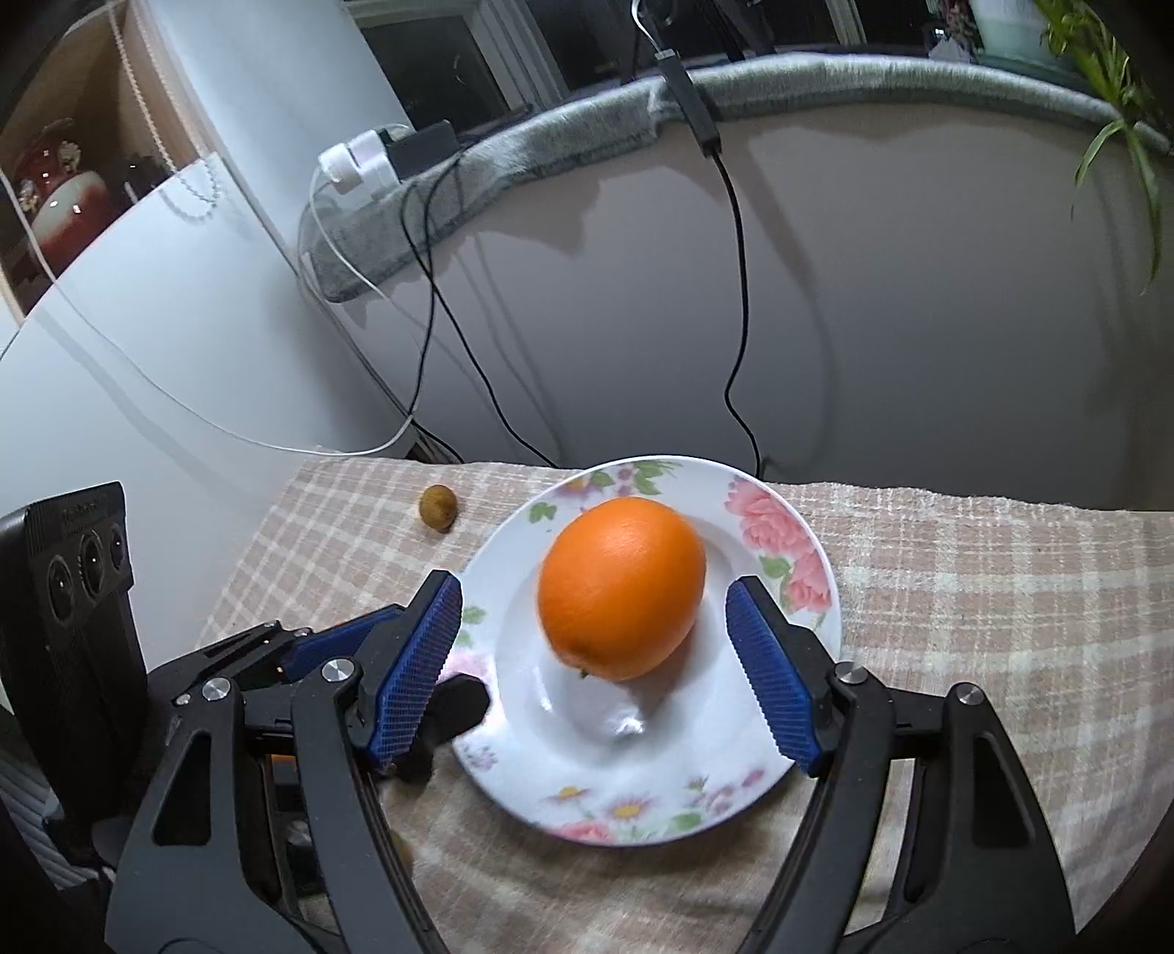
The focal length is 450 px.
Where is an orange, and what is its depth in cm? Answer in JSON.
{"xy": [622, 588], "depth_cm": 15.0}
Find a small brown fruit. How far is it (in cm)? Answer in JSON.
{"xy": [439, 507], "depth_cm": 29.1}
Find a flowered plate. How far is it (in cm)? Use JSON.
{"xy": [734, 764], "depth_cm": 13.0}
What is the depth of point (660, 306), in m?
0.337
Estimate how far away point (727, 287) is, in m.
0.300
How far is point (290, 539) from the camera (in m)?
0.378
